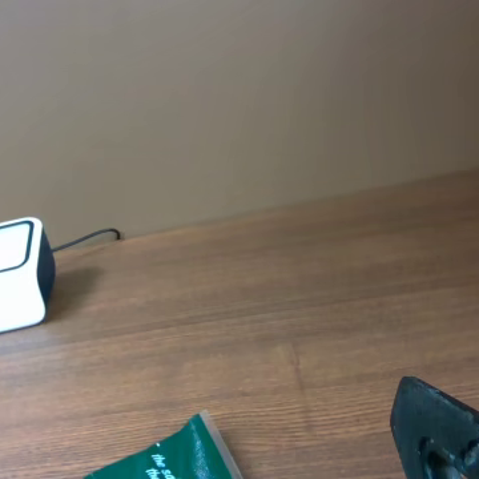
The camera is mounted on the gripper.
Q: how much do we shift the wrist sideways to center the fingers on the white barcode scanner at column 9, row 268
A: From here, 7.7 in to the left.
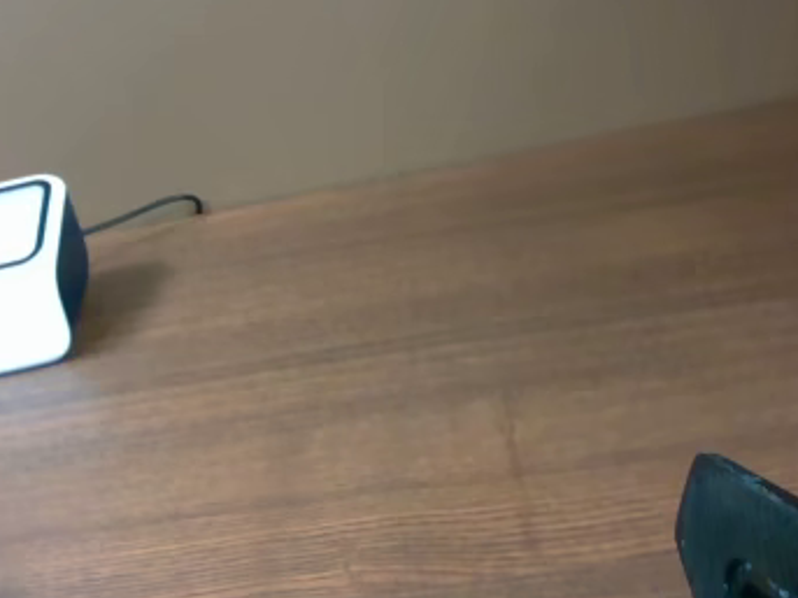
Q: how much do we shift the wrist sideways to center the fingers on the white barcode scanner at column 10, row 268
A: From here, 7.6 in to the left.
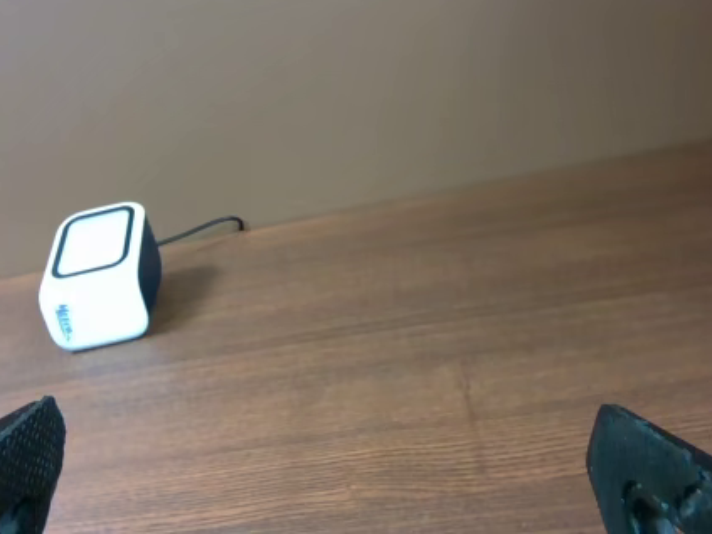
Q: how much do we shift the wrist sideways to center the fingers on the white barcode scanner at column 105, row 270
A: From here, 7.6 in to the left.
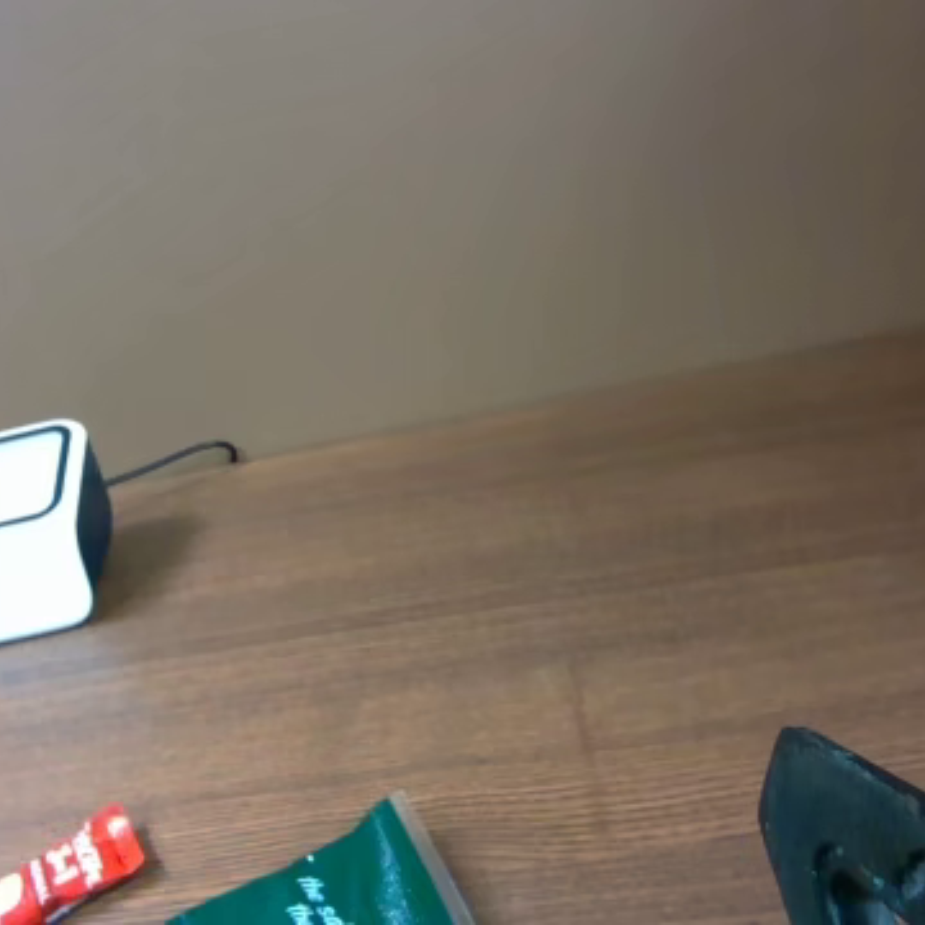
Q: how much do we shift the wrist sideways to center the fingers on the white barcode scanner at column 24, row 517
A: From here, 7.6 in to the left.
